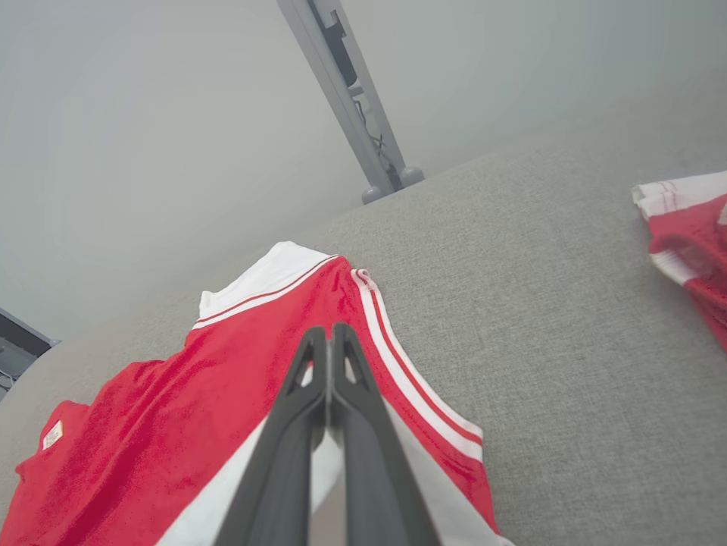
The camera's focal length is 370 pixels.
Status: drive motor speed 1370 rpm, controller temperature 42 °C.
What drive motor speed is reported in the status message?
1370 rpm
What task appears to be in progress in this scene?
Handling or folding clothes
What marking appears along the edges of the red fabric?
White and red stripes
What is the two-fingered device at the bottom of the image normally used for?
It is normally used for grasping and holding objects.
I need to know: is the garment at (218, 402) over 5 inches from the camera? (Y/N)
Y.
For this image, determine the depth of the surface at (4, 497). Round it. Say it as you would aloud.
Thirteen inches.
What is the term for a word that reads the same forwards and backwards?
A palindrome
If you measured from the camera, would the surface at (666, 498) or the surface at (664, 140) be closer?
The surface at (666, 498).
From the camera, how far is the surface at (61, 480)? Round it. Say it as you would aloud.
Eleven inches.
